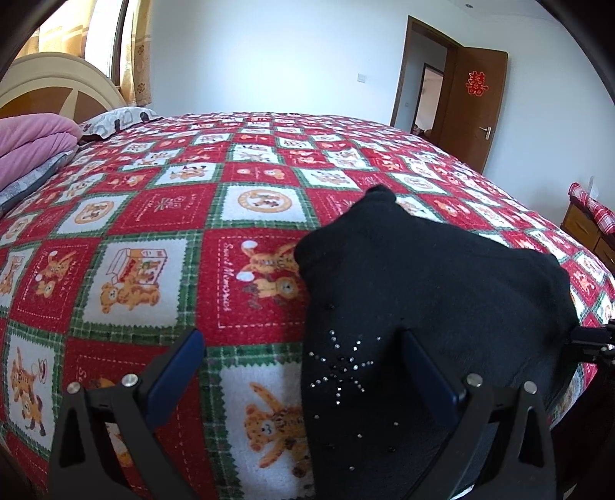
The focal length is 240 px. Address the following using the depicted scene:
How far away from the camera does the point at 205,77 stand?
155.8 centimetres

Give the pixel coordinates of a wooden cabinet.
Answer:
(588, 227)

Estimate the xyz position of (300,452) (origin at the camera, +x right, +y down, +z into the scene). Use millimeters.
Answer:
(0, 86, 81)

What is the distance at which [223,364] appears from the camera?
105 millimetres

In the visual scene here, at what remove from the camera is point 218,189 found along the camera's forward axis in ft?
0.759

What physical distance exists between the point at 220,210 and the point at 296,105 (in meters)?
2.322

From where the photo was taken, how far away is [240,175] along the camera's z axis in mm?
272

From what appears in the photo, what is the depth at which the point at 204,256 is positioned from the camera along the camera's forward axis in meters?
0.154

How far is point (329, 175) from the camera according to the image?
13.12 inches

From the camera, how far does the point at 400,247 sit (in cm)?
12.5

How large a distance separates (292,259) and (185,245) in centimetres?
8.0

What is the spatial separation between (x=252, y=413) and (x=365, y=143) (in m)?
0.646

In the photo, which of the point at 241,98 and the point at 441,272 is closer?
the point at 441,272

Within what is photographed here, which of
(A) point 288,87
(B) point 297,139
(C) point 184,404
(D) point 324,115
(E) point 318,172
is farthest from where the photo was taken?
(A) point 288,87

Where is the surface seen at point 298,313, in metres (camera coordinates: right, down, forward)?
(-0.001, 0.029, 0.133)

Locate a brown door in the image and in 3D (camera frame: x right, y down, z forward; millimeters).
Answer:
(473,104), at (1967, -1795, 1655)

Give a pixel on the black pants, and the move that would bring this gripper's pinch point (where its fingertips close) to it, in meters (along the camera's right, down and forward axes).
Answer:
(431,289), offset (0.071, -0.020, -0.018)

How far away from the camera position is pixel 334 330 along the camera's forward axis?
10.4 centimetres

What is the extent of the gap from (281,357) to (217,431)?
50mm

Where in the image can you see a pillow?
(115,119)

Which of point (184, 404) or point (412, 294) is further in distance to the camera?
point (412, 294)
